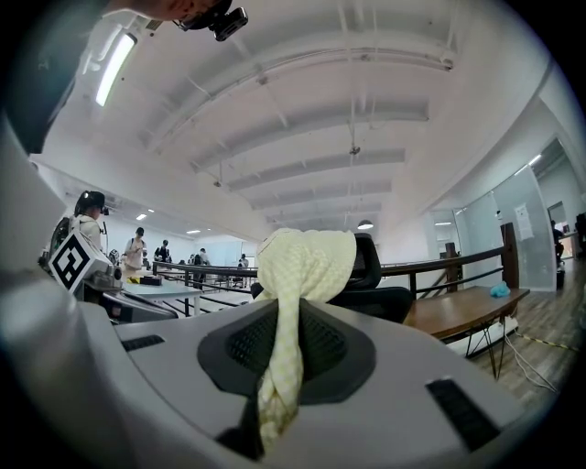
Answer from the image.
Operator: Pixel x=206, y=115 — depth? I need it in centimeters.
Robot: 177.1 centimeters
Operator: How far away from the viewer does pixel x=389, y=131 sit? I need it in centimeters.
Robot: 205.1 centimeters
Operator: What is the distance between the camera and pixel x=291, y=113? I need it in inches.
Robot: 78.5 inches
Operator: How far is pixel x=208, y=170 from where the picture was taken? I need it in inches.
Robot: 126.8 inches
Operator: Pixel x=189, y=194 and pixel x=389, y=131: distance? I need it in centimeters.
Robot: 551.1 centimeters
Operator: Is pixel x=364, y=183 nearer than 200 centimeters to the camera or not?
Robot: no
